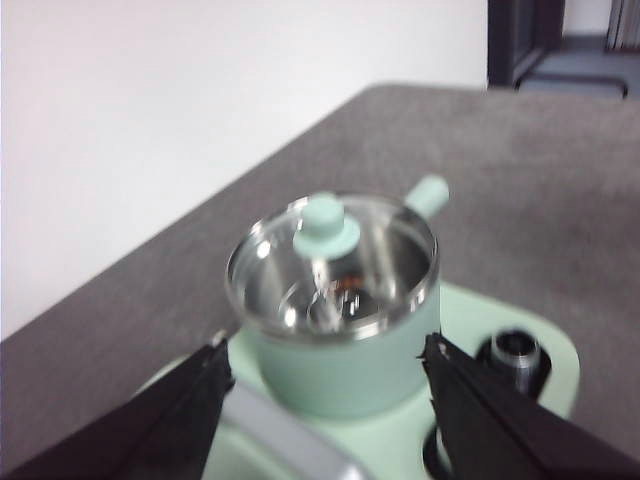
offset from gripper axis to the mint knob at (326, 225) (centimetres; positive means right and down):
(-0.2, 2.8)
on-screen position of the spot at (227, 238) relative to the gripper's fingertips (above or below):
above
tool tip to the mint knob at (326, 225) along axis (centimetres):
18.8
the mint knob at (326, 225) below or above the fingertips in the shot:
above
